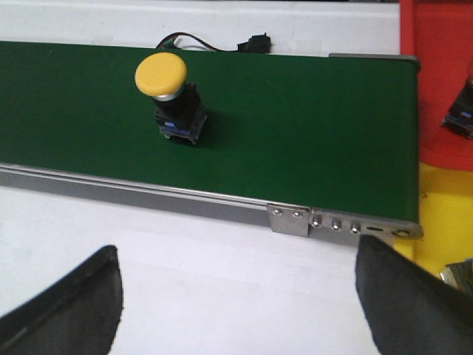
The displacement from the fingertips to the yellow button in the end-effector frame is 57 millimetres left, 42 millimetres up and 166 millimetres forward.
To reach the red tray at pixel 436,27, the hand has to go right.
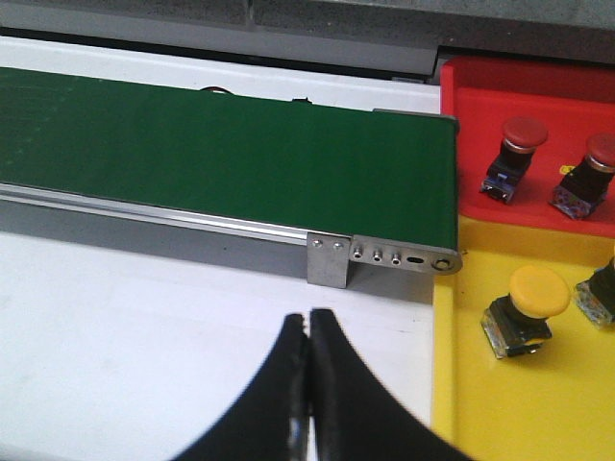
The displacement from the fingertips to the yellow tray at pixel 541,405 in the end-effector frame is 163 millimetres right, 171 millimetres down and 173 millimetres forward.
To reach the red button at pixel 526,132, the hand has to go right.
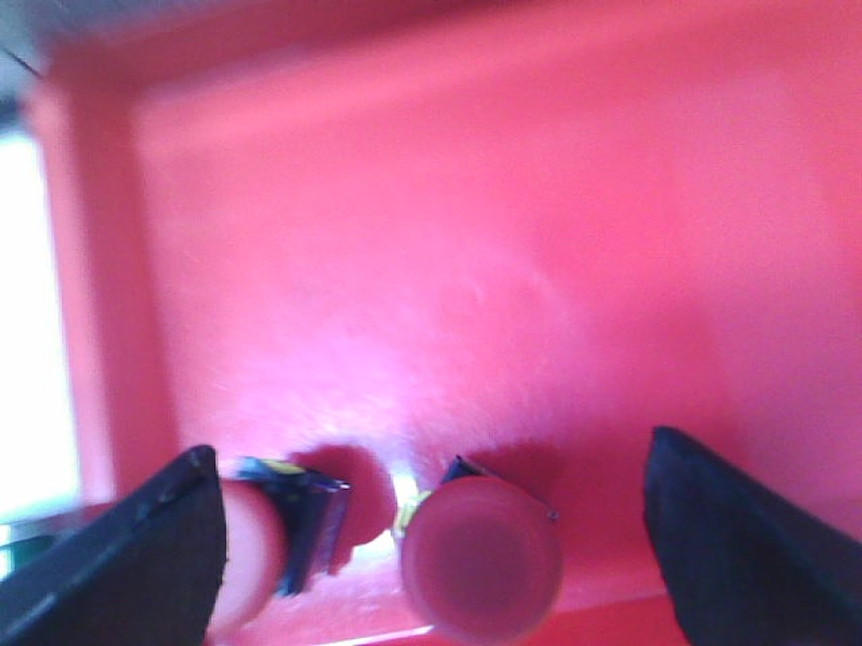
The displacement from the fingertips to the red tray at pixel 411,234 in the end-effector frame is 10 millimetres left, 8 millimetres up and 150 millimetres forward.
